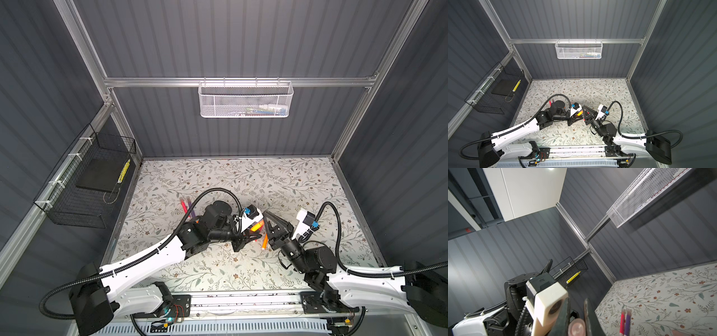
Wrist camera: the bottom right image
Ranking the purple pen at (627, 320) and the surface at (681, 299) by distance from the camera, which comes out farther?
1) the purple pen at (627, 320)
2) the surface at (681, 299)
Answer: 1
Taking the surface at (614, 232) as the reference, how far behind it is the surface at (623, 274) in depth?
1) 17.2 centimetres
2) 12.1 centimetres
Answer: 2
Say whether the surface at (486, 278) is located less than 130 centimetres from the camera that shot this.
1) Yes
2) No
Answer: 1
